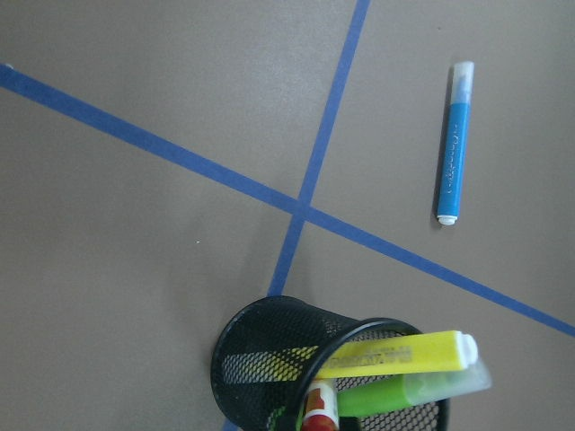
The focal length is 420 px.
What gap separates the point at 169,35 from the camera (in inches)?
10.22

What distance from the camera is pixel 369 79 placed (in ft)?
1.116

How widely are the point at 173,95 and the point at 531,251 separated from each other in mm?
401

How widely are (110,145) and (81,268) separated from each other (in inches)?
2.84

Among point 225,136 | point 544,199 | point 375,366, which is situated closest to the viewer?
point 375,366

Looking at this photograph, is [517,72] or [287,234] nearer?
[287,234]

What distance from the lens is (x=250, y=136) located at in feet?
0.936

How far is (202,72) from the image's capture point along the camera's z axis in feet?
0.885

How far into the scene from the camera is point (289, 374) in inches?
8.33

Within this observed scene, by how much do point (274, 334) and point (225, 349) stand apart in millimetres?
40

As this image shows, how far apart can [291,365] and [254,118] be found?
0.536 ft

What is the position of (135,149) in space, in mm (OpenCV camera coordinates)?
(-90, -40, 247)

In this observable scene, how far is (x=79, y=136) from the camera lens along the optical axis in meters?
0.232

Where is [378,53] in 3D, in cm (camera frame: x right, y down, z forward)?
(7.6, -13.6, 34.7)

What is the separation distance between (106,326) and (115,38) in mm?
167

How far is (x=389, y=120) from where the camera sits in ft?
1.147

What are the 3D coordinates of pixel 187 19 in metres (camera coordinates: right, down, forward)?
(-0.064, -0.126, 0.265)

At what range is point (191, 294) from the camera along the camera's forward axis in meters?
0.262

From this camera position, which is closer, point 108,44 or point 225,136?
point 108,44

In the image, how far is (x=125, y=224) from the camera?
24.3cm

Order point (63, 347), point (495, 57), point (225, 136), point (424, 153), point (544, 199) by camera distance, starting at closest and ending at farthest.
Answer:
point (63, 347) < point (225, 136) < point (424, 153) < point (495, 57) < point (544, 199)

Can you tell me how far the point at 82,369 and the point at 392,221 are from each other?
246 millimetres
